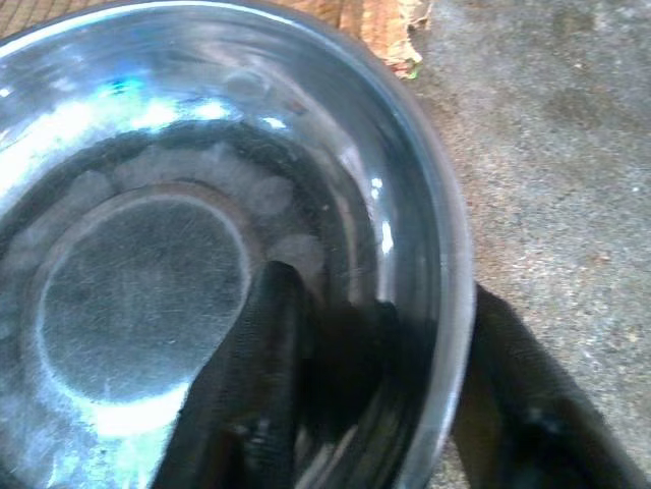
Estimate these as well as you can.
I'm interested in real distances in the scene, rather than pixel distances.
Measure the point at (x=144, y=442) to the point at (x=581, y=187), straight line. 0.142 metres
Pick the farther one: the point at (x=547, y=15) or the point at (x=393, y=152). the point at (x=547, y=15)
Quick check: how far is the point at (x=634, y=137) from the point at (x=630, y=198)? 0.023 metres
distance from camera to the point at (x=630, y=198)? 0.124 metres
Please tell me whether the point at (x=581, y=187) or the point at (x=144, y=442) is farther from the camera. the point at (x=581, y=187)
